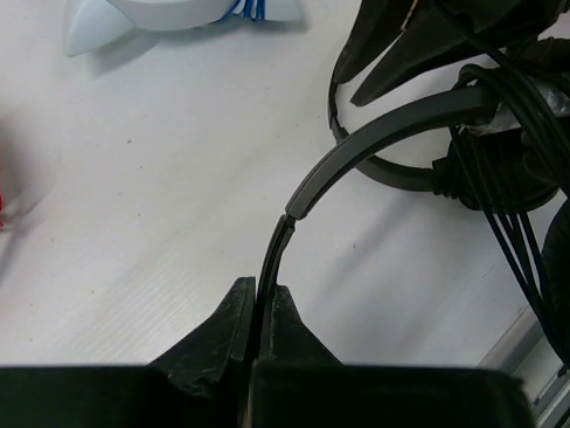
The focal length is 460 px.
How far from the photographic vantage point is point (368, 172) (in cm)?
32.0

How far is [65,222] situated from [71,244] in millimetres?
17

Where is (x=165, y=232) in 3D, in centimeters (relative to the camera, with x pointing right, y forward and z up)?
(-8.2, 31.5, -1.3)

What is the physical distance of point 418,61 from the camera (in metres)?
0.18

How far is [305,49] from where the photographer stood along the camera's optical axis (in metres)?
0.36

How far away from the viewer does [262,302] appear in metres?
0.13

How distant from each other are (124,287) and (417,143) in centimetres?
22.7

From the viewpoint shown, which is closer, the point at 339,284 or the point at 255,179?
the point at 339,284

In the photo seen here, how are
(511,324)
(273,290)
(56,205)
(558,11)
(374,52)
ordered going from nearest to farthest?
1. (273,290)
2. (558,11)
3. (374,52)
4. (511,324)
5. (56,205)

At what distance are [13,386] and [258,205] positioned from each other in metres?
0.29

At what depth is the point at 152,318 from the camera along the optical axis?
29.7cm

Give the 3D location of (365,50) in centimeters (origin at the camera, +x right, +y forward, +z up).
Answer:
(3.4, 19.9, 6.9)

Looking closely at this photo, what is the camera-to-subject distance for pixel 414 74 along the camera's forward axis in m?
0.19

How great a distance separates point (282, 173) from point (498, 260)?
0.16 m

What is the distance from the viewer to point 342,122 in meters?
0.34

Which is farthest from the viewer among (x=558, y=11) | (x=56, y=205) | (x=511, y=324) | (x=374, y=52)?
(x=56, y=205)

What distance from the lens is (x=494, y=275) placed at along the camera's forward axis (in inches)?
11.95

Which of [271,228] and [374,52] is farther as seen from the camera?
[271,228]

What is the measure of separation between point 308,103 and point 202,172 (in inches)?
3.68

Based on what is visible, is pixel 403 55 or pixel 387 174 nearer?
pixel 403 55

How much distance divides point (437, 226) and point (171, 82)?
221mm

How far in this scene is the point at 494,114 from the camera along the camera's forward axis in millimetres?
121

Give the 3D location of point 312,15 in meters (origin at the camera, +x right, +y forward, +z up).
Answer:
(0.021, 0.368, 0.154)
